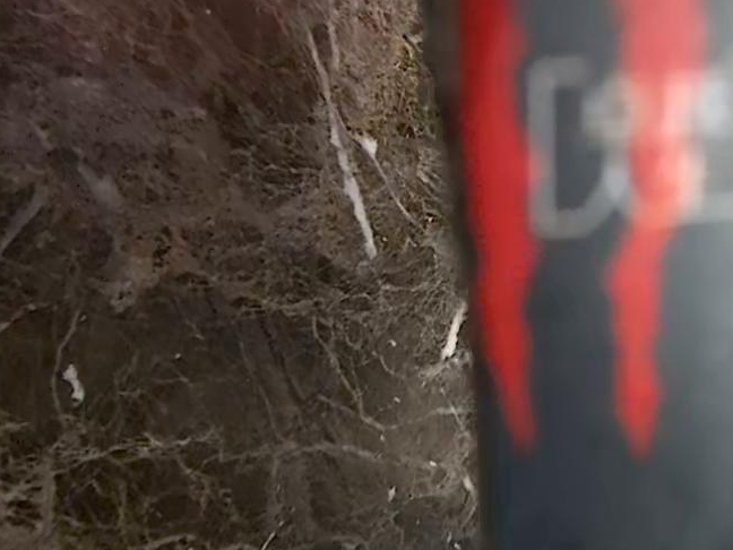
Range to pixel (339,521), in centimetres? Roughly 30.1 centimeters.
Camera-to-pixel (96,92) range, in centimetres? Roughly 25.1 centimeters.
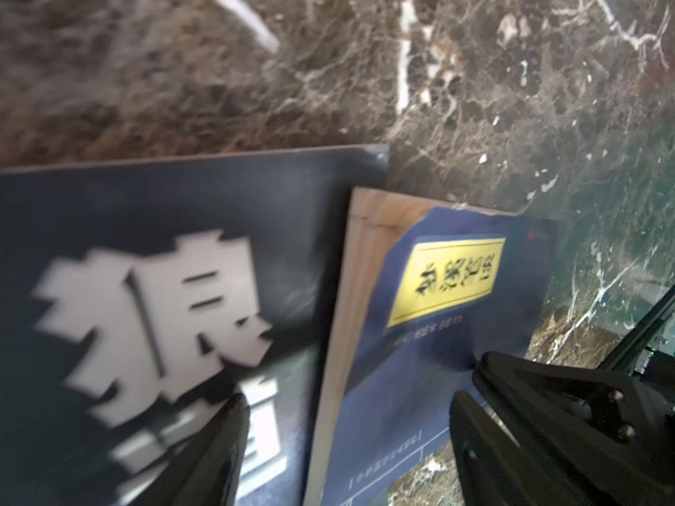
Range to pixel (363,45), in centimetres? Roughly 10.3 centimeters.
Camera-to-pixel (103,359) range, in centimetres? Roughly 7.4 centimeters.
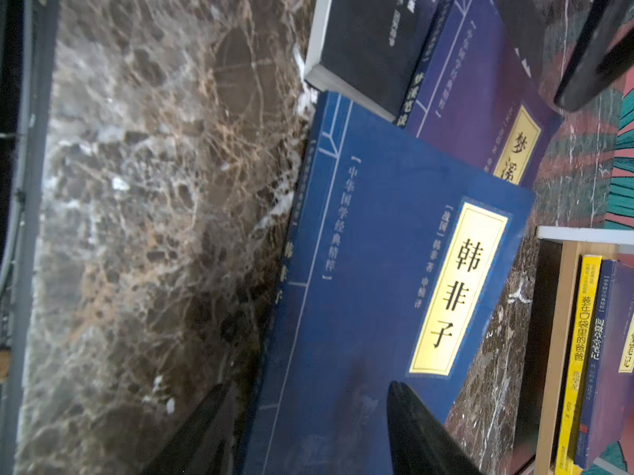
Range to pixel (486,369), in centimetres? Roughly 25.6 centimeters.
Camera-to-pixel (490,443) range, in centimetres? Roughly 27.4 centimeters.
